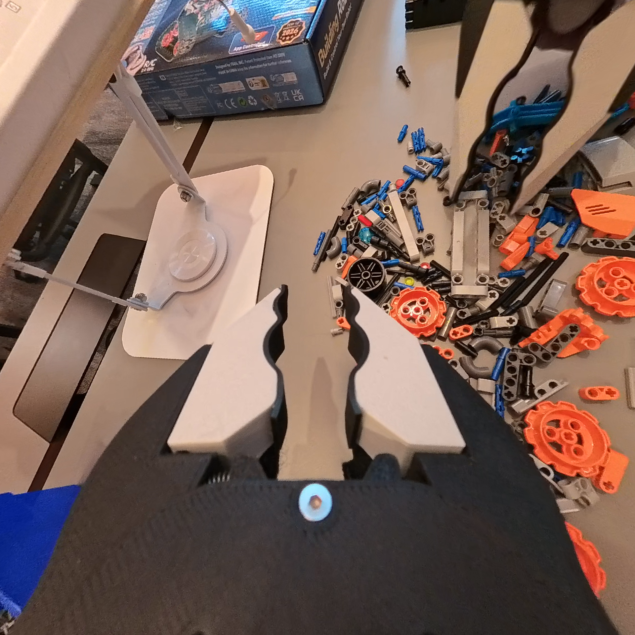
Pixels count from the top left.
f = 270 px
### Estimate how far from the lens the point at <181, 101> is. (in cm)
roughly 35.6 cm

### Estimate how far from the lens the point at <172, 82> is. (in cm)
roughly 33.6 cm

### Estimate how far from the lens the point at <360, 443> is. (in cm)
roughly 7.3 cm

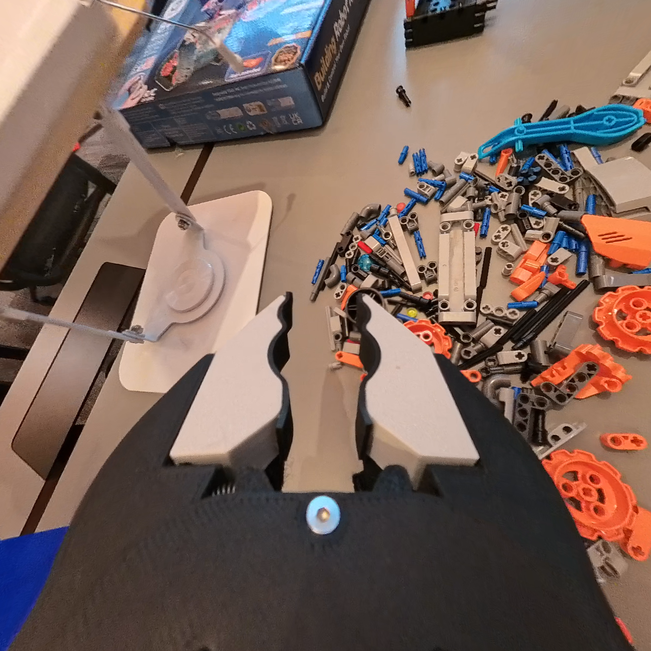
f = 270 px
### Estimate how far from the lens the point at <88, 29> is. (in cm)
roughly 14.4 cm

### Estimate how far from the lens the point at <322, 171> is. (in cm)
roughly 28.6 cm

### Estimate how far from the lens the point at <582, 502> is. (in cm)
roughly 14.1 cm

